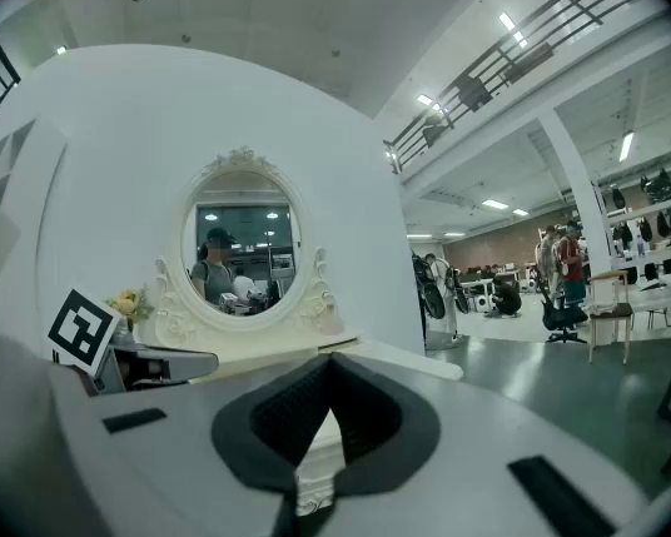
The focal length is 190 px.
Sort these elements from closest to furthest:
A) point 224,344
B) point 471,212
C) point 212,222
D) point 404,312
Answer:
point 224,344, point 212,222, point 404,312, point 471,212

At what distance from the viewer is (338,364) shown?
0.096 meters

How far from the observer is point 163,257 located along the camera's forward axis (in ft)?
1.638

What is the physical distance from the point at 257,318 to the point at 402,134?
13.533 feet

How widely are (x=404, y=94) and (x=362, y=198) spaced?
13.992 feet

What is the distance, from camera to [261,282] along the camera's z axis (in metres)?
0.679

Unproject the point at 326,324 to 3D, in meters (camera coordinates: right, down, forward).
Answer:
(-0.032, 0.198, 0.647)

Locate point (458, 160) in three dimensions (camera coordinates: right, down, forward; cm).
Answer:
(174.0, -149.4, 215.7)

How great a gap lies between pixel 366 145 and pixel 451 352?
242.7 centimetres

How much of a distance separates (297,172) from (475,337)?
10.141ft

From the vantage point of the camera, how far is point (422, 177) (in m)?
2.798

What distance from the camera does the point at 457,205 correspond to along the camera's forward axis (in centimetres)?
347.1

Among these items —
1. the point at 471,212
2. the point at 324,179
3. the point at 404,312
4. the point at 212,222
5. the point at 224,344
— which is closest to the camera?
the point at 224,344

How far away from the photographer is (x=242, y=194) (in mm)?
675

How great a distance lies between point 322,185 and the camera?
798mm

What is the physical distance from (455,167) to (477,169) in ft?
1.728

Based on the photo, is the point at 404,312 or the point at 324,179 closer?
the point at 324,179

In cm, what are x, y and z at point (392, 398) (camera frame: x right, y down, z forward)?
(2.2, 5.0, 6.3)

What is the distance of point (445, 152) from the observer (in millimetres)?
2281

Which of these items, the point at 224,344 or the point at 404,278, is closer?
the point at 224,344

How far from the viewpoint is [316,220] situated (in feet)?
2.513

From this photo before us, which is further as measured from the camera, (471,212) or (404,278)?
(471,212)

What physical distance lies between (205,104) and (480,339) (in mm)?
3546
